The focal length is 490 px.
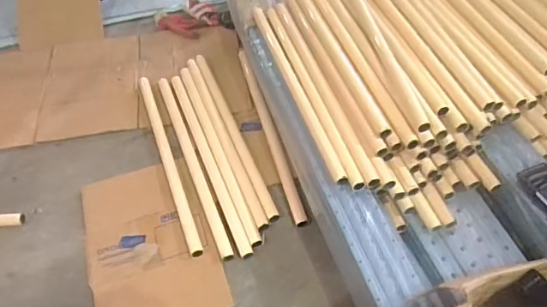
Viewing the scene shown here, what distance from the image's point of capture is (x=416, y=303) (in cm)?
78.0

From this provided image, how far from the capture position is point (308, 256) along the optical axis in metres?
1.00

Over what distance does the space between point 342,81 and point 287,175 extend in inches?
9.66

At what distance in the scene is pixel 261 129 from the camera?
47.52 inches

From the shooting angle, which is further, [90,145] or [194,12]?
[194,12]

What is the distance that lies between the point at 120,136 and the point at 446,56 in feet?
2.64

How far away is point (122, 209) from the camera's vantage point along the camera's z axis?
1089 mm

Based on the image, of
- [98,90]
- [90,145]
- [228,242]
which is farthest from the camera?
[98,90]

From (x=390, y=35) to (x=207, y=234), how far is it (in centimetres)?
58.7

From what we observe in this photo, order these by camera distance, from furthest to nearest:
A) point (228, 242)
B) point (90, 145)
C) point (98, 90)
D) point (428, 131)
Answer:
point (98, 90) → point (90, 145) → point (228, 242) → point (428, 131)

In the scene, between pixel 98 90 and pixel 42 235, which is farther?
pixel 98 90

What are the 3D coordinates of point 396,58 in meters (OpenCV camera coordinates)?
(0.259, -0.199, 1.020)

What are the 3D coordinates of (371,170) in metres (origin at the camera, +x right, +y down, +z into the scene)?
(0.187, 0.032, 0.923)

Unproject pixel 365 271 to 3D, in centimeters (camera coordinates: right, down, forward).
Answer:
(15.7, 20.1, 82.7)

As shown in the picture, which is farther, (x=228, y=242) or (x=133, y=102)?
(x=133, y=102)

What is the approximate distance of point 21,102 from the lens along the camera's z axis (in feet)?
4.39

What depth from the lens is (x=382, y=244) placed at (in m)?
0.85

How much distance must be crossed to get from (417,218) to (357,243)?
6.51 inches

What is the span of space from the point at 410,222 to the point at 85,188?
0.72m

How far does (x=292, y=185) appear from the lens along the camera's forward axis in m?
1.09

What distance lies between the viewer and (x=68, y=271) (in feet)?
3.35

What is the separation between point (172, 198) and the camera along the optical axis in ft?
3.61

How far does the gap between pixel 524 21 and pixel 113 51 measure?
1108 millimetres
